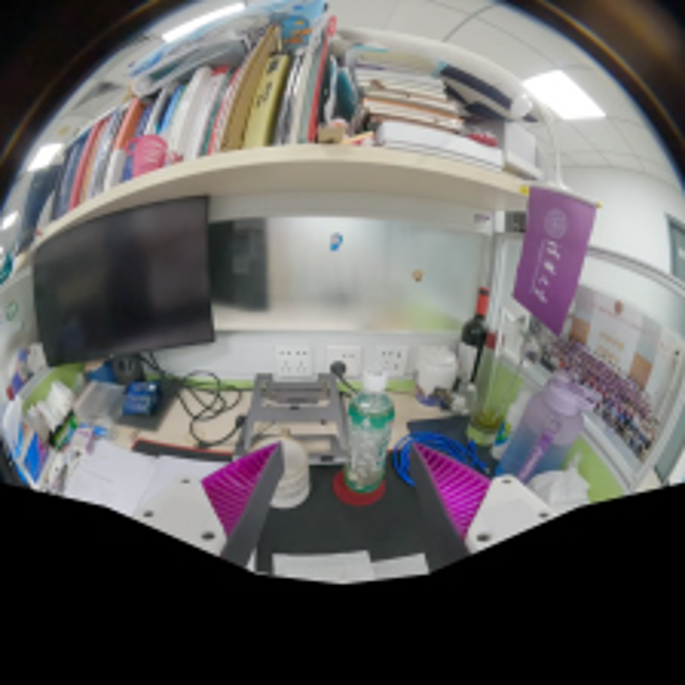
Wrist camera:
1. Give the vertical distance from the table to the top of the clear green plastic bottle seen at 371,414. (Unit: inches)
Its top is 8.3 inches up.
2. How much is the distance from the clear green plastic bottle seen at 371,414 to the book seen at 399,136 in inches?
Best guess: 13.7 inches.
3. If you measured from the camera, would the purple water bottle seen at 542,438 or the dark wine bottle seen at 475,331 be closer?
The purple water bottle is closest.
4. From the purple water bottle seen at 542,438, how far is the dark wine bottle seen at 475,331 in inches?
Roughly 13.0 inches in a straight line.
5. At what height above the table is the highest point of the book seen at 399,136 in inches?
Its top is 20.6 inches up.
